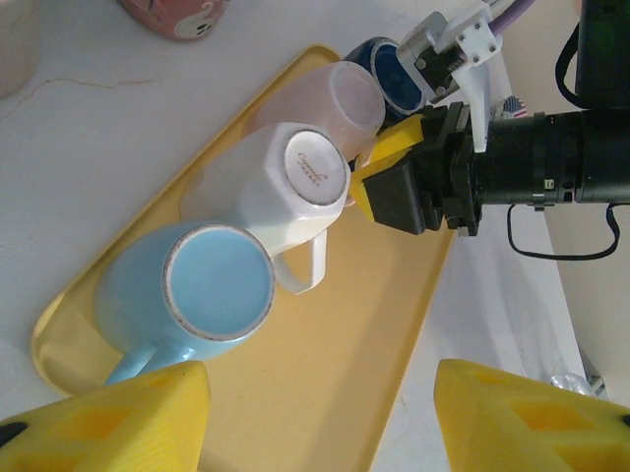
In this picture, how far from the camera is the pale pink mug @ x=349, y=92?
0.270 m
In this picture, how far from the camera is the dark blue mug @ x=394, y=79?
0.344 m
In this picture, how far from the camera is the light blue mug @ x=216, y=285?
0.184 m
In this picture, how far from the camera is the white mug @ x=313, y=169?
0.226 m
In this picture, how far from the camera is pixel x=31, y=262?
0.226 m
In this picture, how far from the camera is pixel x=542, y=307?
0.593 m
